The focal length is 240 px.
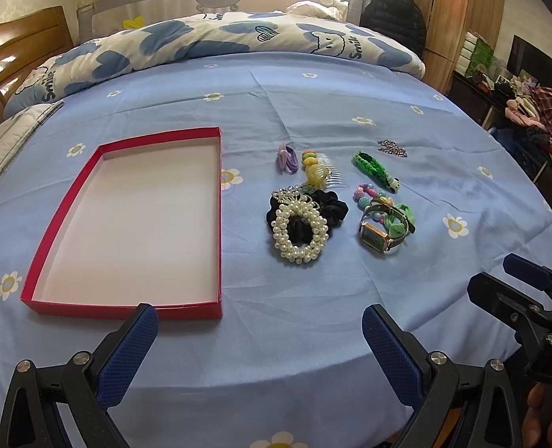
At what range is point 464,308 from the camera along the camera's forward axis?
7.73 inches

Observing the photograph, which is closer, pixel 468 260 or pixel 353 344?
pixel 353 344

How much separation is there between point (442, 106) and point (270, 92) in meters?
0.687

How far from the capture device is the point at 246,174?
0.315 meters

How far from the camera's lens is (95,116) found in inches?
17.29

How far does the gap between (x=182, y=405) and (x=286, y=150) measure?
0.321 m

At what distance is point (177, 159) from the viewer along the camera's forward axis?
1.079 feet

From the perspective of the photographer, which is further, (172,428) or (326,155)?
(326,155)

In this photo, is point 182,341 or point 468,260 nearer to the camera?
point 182,341

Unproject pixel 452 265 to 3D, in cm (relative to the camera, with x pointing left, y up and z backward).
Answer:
(-21.1, -4.5, -23.4)

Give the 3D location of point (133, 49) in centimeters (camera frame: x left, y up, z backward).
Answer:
(50.5, 65.6, -60.8)

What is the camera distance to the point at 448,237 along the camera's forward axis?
0.263 meters

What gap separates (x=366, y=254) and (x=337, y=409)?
0.503 feet

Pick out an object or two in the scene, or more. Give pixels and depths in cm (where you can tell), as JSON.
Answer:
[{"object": "chain", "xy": [391, 148]}, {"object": "black scrunchie", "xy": [334, 206], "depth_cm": 25.8}, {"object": "folded blue-and-white quilt", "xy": [233, 44], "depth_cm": 71.8}, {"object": "tiara", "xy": [292, 198], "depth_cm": 25.4}, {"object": "green braided band", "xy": [371, 166]}, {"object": "shallow red box", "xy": [209, 222], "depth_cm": 25.3}]

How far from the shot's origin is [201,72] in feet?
2.054

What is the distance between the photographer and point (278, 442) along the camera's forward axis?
4.81 inches

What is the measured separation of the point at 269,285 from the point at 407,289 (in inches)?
5.41

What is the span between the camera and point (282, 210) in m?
0.239
